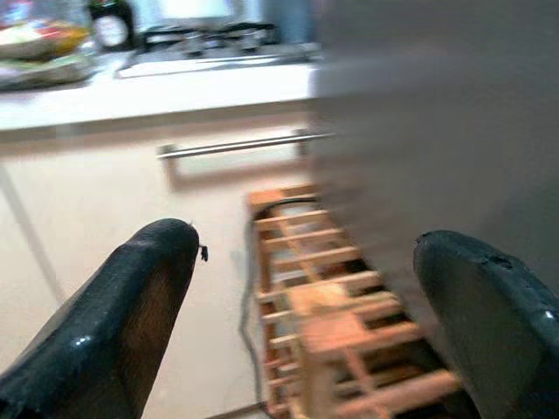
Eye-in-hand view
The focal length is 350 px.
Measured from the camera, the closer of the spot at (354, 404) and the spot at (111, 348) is the spot at (111, 348).
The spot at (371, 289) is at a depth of 33.2 centimeters.
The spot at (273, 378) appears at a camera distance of 68.6 centimeters.
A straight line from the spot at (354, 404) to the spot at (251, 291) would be 35.7 centimeters long.
